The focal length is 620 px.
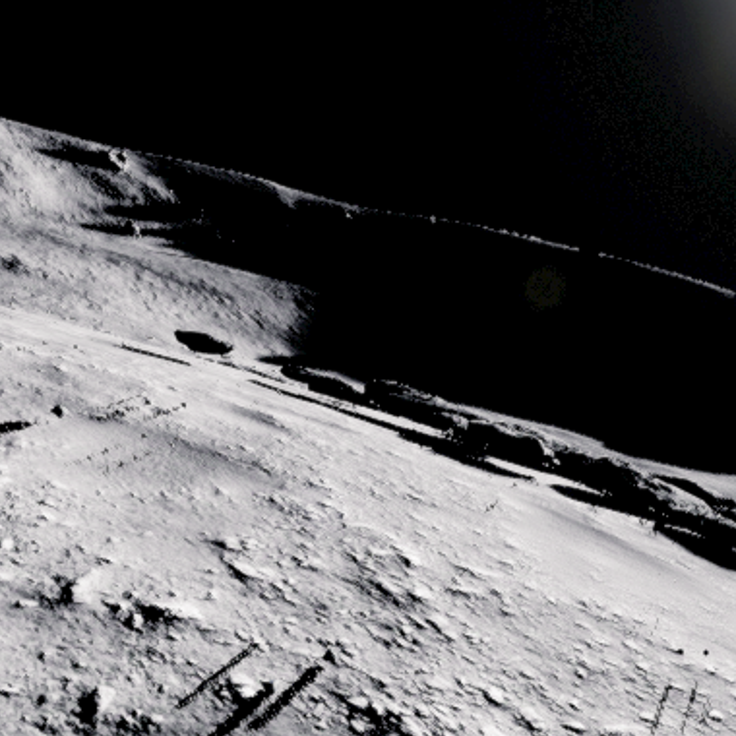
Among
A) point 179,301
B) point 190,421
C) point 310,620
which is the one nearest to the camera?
point 310,620

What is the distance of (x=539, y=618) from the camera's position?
2337 mm

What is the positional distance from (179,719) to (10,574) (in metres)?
0.71

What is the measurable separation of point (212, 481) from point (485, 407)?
62.1 m

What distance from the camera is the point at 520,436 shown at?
5.98 m

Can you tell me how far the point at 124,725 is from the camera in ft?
4.48

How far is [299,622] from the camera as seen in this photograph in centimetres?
191

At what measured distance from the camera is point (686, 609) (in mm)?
2857

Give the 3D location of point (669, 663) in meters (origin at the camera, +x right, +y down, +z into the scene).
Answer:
(1.17, 1.15, 2.24)

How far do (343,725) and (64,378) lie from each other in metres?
3.02

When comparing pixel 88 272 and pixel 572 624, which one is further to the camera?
pixel 88 272

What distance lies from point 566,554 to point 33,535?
95.8 inches

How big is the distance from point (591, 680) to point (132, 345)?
793 cm

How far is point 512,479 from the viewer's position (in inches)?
210

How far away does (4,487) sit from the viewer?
232cm

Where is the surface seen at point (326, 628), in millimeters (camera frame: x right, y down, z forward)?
(-115, 804, 1912)

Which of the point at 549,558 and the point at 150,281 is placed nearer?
the point at 549,558

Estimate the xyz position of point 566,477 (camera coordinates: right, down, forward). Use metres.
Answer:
(2.81, 1.55, 8.33)

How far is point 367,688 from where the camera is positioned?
1666 millimetres

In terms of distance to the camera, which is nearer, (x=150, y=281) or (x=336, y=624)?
(x=336, y=624)

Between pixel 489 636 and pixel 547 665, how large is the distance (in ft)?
0.71

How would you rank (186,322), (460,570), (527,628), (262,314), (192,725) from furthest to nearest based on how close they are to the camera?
1. (262,314)
2. (186,322)
3. (460,570)
4. (527,628)
5. (192,725)

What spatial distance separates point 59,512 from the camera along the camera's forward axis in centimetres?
223
